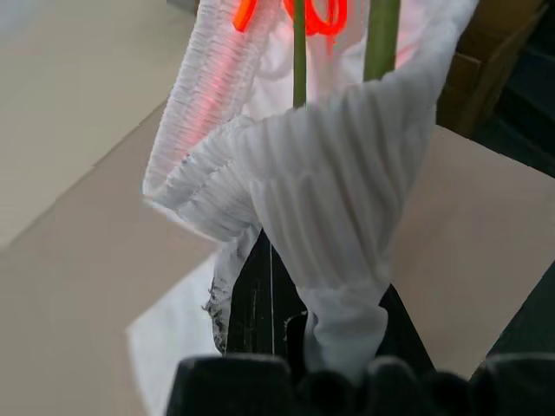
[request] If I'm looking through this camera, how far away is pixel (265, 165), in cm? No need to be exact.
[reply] 7 centimetres.
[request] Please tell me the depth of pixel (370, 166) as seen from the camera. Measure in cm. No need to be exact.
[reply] 7 centimetres.
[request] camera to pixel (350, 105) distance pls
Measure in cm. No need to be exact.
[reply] 6 centimetres.
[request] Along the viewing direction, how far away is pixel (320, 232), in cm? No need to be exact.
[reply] 7 centimetres.
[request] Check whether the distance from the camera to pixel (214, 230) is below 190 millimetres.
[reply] Yep.
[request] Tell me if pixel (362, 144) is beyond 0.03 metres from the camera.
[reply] Yep.
